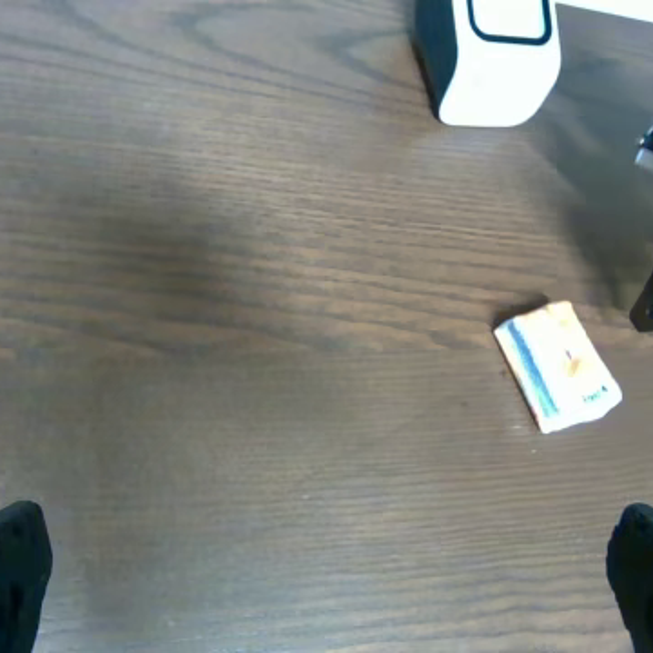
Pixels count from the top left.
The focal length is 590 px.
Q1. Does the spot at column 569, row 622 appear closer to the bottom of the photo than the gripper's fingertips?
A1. yes

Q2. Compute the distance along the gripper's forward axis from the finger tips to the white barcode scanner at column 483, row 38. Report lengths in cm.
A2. 38.0cm

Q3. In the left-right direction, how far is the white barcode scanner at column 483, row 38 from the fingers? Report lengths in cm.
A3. right 10.6cm

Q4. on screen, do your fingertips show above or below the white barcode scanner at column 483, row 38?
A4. below

